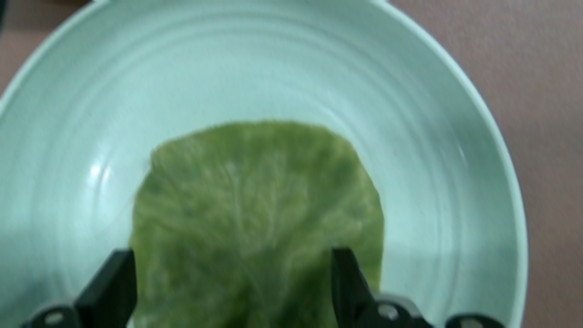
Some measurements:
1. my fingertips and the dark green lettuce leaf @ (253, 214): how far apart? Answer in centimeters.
2.3
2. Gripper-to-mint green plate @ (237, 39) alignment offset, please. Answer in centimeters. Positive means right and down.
[0.1, -8.5]
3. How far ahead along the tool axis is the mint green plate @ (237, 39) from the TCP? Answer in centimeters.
1.4
